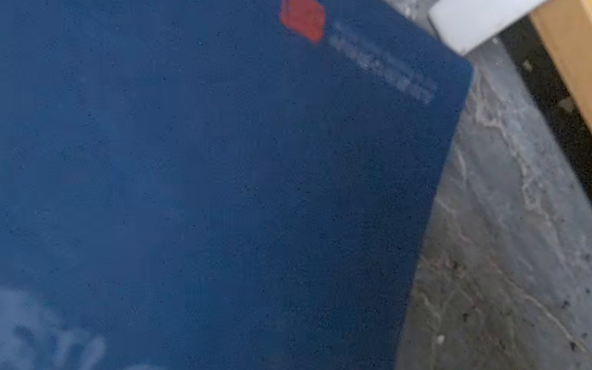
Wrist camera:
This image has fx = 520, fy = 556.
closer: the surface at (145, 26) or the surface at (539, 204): the surface at (145, 26)
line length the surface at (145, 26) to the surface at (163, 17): 0.3cm
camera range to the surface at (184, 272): 7.9cm
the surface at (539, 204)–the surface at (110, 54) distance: 9.8cm
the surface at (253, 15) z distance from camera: 9.0cm
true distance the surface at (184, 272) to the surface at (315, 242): 2.2cm
